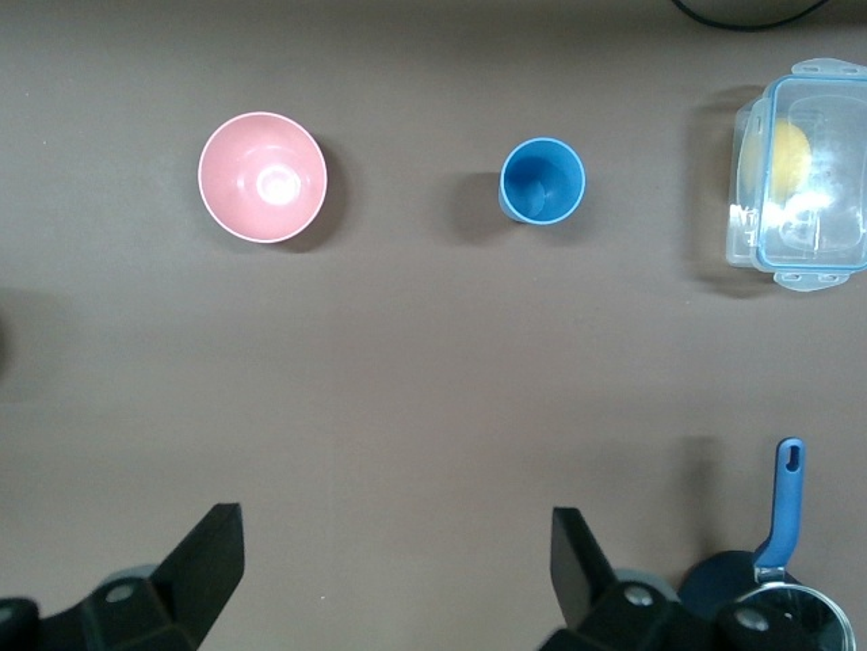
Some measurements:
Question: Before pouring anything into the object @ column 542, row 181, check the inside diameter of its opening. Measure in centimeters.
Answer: 7.6cm

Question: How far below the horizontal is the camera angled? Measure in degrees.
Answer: 85 degrees

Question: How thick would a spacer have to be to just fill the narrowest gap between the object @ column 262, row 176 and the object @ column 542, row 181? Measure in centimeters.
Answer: 18.4cm

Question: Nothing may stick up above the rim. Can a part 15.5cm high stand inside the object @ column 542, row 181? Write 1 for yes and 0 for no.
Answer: 0

